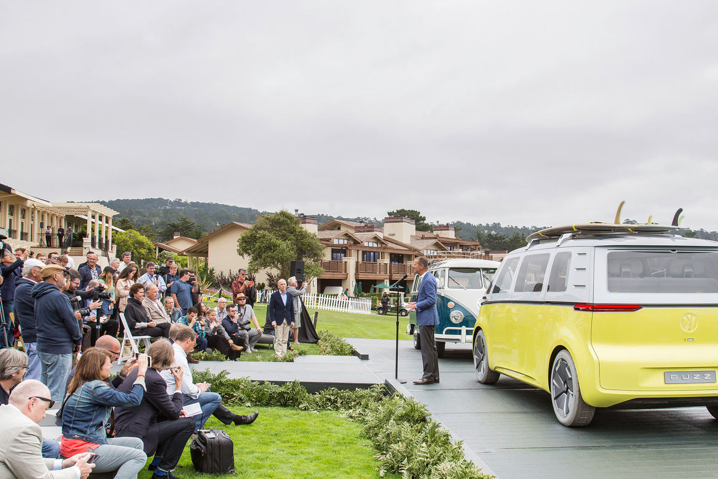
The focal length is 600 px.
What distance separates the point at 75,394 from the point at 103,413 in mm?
276

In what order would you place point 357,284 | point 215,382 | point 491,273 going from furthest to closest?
point 357,284, point 491,273, point 215,382

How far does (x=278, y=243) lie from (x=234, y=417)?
39.8 meters

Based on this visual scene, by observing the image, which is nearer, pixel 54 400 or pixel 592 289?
pixel 592 289

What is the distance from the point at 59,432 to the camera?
240 inches

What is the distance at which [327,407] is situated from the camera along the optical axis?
875cm

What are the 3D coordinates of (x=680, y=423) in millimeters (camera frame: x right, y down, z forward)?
(3649, 2082, 6590)

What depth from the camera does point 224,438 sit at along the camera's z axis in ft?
18.8

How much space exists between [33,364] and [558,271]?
6.94m

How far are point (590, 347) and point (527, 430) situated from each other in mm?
1261

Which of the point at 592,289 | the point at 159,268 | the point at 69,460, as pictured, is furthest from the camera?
the point at 159,268

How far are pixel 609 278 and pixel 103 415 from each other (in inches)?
191

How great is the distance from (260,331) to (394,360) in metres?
4.10

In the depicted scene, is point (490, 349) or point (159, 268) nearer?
point (490, 349)

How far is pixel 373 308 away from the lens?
3904cm

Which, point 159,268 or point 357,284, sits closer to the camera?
point 159,268

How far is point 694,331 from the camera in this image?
567 centimetres

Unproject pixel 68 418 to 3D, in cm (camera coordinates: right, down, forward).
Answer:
(-238, 148, 502)

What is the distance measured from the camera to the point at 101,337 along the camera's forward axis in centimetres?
590

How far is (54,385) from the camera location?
7.46 m

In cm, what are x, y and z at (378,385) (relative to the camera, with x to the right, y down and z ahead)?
(30, 221, 904)

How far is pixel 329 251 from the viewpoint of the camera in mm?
62745

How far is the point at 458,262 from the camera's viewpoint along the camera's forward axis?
13.6m
